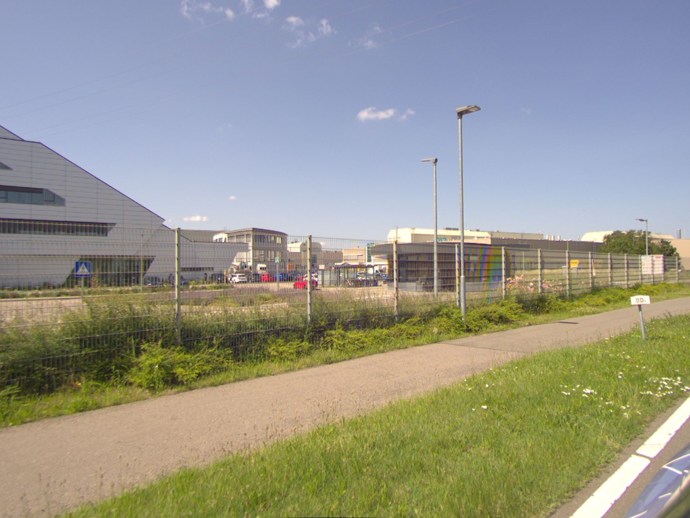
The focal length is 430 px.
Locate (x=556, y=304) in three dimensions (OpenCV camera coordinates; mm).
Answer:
(7045, 1463, 14449)

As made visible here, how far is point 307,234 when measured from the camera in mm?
7782

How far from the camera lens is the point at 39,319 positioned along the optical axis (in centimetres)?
567

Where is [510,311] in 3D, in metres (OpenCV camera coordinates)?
(4.53, 1.36, 11.86)

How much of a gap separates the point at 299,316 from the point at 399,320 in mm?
2620

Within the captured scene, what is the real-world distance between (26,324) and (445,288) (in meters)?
8.90

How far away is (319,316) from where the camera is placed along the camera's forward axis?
8081mm

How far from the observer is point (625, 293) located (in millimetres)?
18379

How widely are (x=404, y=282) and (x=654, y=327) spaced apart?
5163 mm

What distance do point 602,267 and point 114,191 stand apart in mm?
61657

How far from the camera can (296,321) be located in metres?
7.91

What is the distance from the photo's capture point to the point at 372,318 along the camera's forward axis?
855 cm

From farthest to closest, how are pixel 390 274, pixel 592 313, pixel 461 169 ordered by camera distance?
1. pixel 592 313
2. pixel 461 169
3. pixel 390 274

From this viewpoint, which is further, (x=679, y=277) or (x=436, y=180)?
(x=679, y=277)

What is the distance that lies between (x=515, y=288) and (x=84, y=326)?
481 inches

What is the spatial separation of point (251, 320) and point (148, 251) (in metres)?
63.9

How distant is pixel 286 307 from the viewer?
7.79 meters

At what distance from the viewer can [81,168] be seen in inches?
2295

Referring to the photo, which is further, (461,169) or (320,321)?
(461,169)

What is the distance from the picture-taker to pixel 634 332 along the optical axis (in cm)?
863

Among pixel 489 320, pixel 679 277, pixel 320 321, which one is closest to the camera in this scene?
pixel 320 321

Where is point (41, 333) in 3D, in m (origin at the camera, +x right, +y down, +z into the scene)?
(-3.77, 0.90, 5.22)

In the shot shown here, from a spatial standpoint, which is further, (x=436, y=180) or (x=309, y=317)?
(x=436, y=180)
